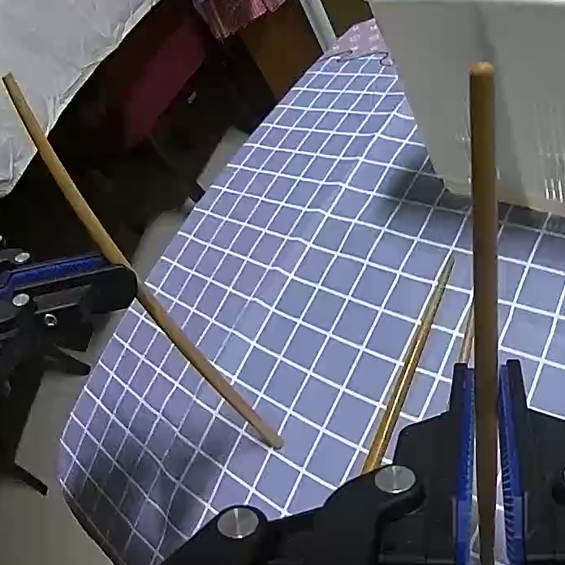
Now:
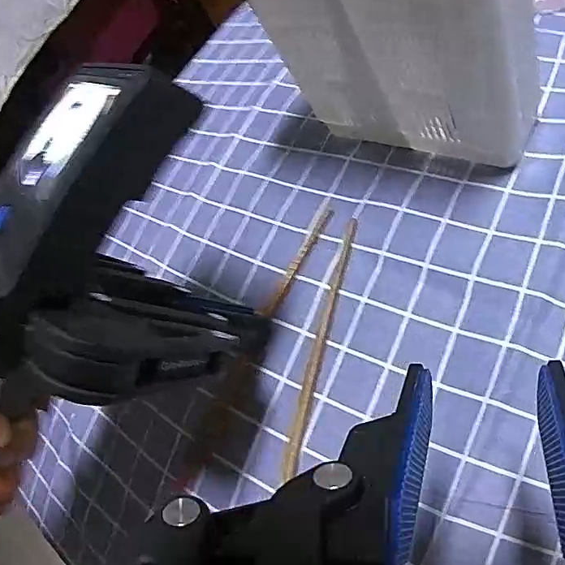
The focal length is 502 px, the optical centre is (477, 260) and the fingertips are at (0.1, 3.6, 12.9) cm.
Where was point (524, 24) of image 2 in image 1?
out of view
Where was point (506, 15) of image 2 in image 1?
out of view
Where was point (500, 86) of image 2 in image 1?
out of view
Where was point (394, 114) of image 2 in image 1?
[522, 175]
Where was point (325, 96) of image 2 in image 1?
[454, 154]
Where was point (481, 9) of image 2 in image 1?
out of view
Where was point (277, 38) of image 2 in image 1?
[415, 96]
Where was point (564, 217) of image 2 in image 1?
out of view
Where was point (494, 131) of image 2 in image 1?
out of view
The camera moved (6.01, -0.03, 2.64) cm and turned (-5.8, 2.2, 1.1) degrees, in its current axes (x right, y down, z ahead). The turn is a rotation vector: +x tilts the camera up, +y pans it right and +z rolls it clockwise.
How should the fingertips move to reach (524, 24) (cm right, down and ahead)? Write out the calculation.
In image 1: out of view, so can't triangulate
Depth ≈ 21.3 cm
Right of the camera ≈ 2.1 cm
Down from the camera ≈ -10.9 cm
From the fingertips = (right, down, depth) - fingertips = (2.1, -10.9, 21.3) - (0.1, 3.6, 12.9) = (2.0, -14.5, 8.4) cm
Between the fingers? no
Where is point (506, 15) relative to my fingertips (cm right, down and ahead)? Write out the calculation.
In image 1: out of view, so can't triangulate
Depth ≈ 19.1 cm
Right of the camera ≈ 1.2 cm
Down from the camera ≈ -10.3 cm
From the fingertips = (right, down, depth) - fingertips = (1.2, -10.3, 19.1) - (0.1, 3.6, 12.9) = (1.1, -13.9, 6.2) cm
Between the fingers? no
